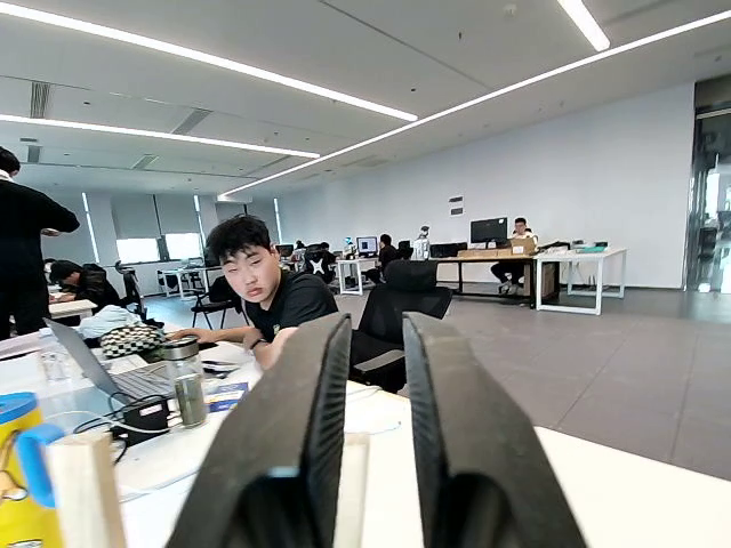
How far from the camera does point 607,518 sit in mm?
411

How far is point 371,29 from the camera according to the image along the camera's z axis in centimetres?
255.2

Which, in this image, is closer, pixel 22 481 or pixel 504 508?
pixel 504 508

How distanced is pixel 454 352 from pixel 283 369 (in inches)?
1.41

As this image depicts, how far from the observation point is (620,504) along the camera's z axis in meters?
0.430

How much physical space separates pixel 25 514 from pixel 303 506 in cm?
55.3

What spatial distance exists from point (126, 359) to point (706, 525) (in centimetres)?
148.5

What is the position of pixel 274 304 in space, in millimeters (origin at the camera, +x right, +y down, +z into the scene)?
(-302, 14, 1063)

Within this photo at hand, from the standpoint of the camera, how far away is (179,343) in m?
0.691

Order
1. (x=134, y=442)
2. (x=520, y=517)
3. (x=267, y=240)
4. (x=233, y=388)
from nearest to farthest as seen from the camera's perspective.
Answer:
1. (x=520, y=517)
2. (x=134, y=442)
3. (x=233, y=388)
4. (x=267, y=240)

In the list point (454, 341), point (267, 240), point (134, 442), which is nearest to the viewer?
point (454, 341)

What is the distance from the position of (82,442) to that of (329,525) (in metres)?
0.234

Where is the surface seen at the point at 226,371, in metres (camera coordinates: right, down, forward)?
(-0.423, 0.209, 1.003)

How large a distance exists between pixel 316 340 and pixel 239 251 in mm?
950

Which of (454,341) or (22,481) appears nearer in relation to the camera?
(454,341)

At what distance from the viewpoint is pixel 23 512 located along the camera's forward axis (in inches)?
15.01

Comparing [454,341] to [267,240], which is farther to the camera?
[267,240]

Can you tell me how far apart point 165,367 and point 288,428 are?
47.25 inches

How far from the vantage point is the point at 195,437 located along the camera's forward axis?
0.672 meters

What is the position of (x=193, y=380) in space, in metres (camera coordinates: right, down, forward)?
(-0.368, 0.167, 0.712)

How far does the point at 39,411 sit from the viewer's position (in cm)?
40.9

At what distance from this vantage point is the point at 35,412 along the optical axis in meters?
0.401

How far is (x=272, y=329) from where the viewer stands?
1064mm
